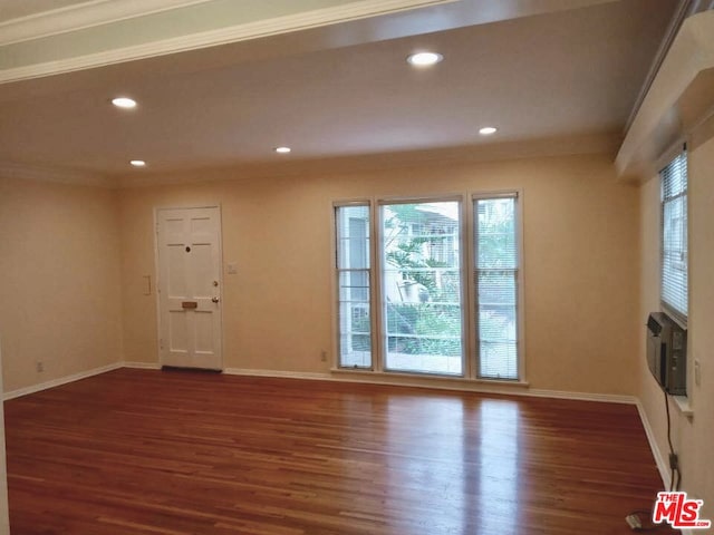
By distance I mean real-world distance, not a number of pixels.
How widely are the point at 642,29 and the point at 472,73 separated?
0.82 m

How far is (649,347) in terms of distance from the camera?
2.83 meters

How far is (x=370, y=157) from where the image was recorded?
5164 millimetres

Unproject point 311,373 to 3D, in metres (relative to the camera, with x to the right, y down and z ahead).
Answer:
(-0.52, 1.23, 5.58)

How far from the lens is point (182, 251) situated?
6.11 m

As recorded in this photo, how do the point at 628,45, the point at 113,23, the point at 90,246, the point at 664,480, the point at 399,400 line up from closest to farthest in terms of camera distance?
the point at 113,23, the point at 628,45, the point at 664,480, the point at 399,400, the point at 90,246

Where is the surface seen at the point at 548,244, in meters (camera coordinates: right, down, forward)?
(1.86, -0.22, 4.69)

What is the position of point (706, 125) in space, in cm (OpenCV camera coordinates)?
(147, -60, 203)

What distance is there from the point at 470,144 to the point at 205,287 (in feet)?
11.7

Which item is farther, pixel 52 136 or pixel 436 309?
pixel 436 309

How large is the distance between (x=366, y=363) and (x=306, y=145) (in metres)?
2.45

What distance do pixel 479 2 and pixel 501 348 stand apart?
3935mm

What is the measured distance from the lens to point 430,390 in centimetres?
503

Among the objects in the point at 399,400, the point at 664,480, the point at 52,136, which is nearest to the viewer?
the point at 664,480

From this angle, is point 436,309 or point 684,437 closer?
point 684,437

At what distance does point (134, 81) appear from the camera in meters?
2.69

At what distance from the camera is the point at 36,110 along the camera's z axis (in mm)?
3232

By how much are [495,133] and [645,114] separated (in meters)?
1.71

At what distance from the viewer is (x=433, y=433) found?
12.7 ft

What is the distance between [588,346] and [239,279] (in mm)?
3885

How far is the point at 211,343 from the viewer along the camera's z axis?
603 centimetres

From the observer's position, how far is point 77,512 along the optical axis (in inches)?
110

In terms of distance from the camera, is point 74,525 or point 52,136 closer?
point 74,525
